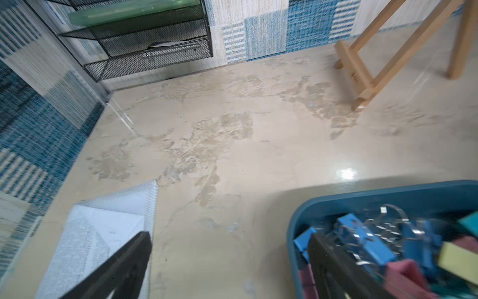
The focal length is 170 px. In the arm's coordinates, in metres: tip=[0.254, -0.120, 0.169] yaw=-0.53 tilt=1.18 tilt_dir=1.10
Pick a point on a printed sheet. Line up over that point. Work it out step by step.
Printed sheet: at (103, 233)
Spot straight below the gripper: (249, 272)
Gap right in the image ≈ -0.228 m
Gap up in the image ≈ 0.049 m
Image right, in the arm's axes = (cos(yaw), sin(yaw)) = (cos(-0.53), sin(-0.53)) = (0.863, -0.506)
Image up, in the arm's axes = (-sin(yaw), cos(yaw)) = (0.506, 0.863)
Move = gap right · image right + gap up · image up = -0.228 · (0.863, -0.506) + 0.049 · (0.506, 0.863) = (-0.172, 0.158) m
Target = tip + move = (0.254, -0.120) + (-0.172, 0.158) = (0.082, 0.038) m
Distance to move = √((-0.172)² + 0.158²) = 0.234 m
Lined up before moving (within 0.02 m)? 0.234 ≥ 0.02, so no
